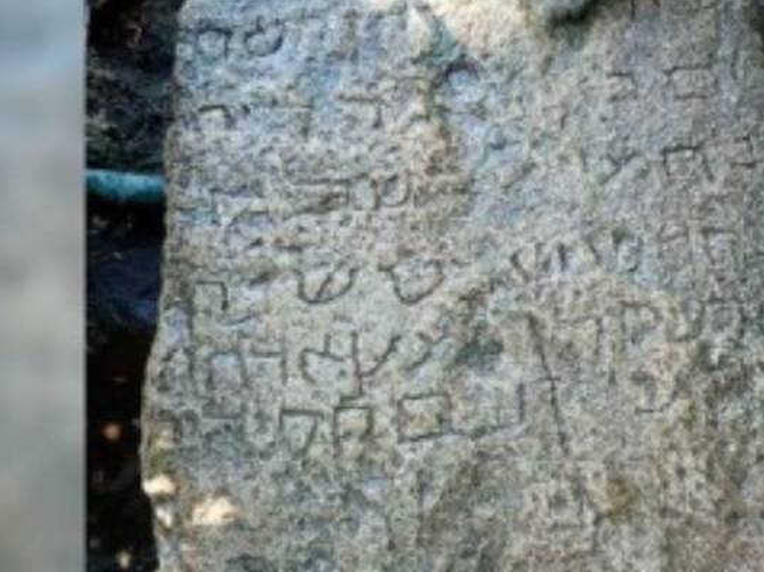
(1) Determine whether the blue pipe is positioned farther from the camera than the spot at pixel (386,456).
Solution: Yes.
(2) Could you estimate how far the spot at pixel (356,473) is from the camera?
Solution: Roughly 5.0 ft.
(3) Estimate, in the real 3D scene, the distance from the blue pipe @ (125,187) to the spot at pixel (356,473).
Solution: Roughly 1.2 ft.
(4) Work out how far the spot at pixel (746,178) is from the camera's viewpoint.
Solution: Roughly 5.1 ft.
(5) At what distance from the camera does the spot at pixel (718,40) appear?
Solution: Roughly 5.1 ft.
